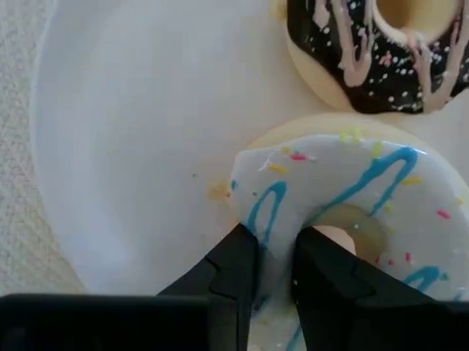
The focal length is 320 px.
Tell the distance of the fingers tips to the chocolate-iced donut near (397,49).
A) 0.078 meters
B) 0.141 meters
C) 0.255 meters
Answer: A) 0.078 meters
